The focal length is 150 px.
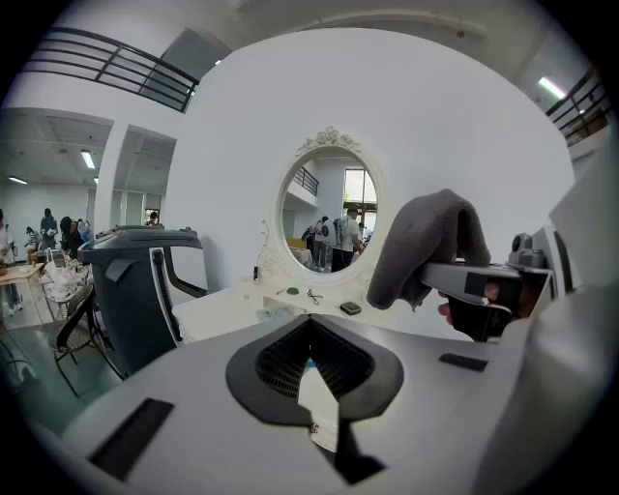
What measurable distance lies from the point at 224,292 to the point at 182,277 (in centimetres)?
28.0

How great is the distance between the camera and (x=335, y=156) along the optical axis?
61.1cm

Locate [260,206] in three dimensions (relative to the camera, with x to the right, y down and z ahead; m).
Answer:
(-0.261, -0.213, 0.751)

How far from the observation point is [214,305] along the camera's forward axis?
57.9cm

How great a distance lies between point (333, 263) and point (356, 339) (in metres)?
0.60

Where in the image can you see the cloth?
[422, 242]

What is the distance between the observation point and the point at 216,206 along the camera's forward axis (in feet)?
3.02

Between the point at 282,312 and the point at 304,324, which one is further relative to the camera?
the point at 282,312

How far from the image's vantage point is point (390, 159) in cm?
48.5

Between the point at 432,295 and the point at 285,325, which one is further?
the point at 432,295

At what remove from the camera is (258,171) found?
739mm

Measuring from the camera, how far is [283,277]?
70.6 cm

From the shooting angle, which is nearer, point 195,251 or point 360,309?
point 360,309

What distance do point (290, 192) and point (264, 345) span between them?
0.73m

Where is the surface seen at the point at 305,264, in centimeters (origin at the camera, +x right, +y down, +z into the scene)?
(-2.0, 9.2, 71.3)

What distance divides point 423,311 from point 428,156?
625mm

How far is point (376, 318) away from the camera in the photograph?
0.49 metres

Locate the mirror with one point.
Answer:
(329, 227)

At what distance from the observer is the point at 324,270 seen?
0.68m
